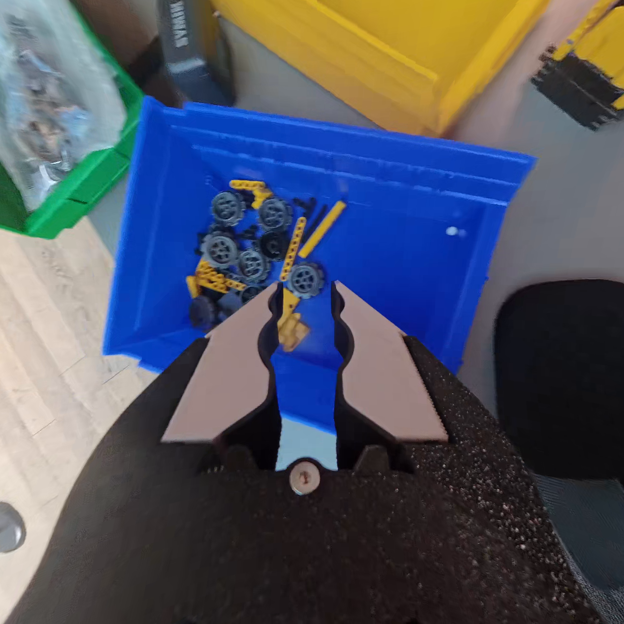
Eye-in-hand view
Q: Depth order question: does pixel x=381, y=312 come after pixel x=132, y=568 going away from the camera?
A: Yes
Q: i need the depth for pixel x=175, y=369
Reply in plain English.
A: It's about 3.2 in away.
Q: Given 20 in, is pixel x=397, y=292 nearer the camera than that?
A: Yes
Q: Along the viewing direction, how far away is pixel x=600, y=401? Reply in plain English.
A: The camera is 9.2 in from pixel x=600, y=401.
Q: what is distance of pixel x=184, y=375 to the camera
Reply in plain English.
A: It's 3.1 in away.
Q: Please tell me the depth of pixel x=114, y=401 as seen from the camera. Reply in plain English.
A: The depth is 45.2 in.
